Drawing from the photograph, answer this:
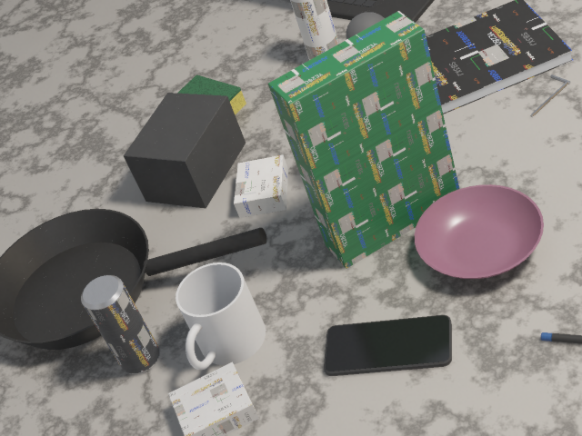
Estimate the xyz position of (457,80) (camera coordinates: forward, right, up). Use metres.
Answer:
(1.552, 0.241, 0.199)

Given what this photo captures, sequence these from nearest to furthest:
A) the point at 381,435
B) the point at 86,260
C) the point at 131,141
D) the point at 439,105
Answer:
the point at 381,435, the point at 439,105, the point at 86,260, the point at 131,141

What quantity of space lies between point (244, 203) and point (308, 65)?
0.987 ft

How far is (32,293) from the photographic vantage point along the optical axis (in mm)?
1494

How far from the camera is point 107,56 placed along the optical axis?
1.889m

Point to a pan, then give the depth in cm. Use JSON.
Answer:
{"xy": [75, 259], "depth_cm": 152.1}

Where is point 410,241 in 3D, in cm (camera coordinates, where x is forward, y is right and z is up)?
(137.7, 15.3, -3.0)

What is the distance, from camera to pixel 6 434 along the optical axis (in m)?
1.328

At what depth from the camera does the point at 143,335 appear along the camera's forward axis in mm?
1309

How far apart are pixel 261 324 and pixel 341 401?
152 mm

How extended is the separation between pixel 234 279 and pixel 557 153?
0.462 meters

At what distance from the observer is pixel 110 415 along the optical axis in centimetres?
130.5

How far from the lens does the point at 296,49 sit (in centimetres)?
174.9

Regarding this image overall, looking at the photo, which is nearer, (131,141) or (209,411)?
(209,411)

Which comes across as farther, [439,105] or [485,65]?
[485,65]

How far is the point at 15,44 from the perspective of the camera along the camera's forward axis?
2.007 meters

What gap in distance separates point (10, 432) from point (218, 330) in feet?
0.984

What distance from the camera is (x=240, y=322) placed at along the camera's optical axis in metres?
1.273
